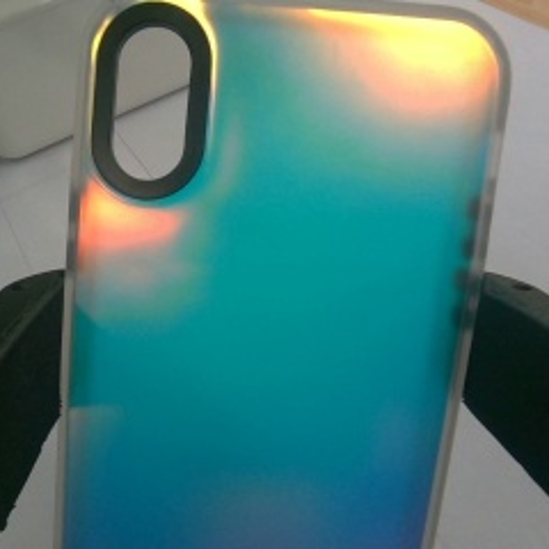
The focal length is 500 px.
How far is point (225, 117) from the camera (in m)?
0.074
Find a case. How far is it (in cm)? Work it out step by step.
Pixel: (280, 298)
Edge pixels: (69, 264), (479, 292)
Span in the image = sqrt((479 - 69)^2 + (292 - 264)^2) = 411 px
True span ≈ 6.4 cm
Depth = focal length * true span / span in the image = 500 * 6.4 / 411 = 7.8 cm
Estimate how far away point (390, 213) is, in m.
0.075
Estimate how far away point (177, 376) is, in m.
0.079
